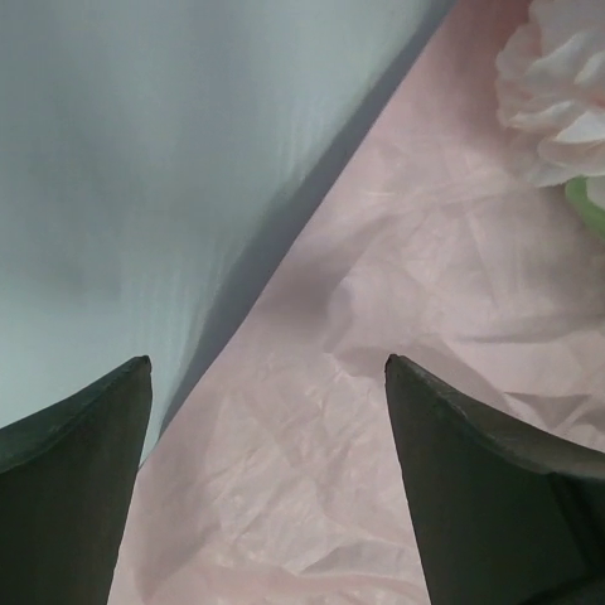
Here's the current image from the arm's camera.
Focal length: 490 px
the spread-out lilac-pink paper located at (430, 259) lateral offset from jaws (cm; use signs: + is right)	6
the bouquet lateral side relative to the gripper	right
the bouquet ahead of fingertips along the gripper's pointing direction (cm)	3
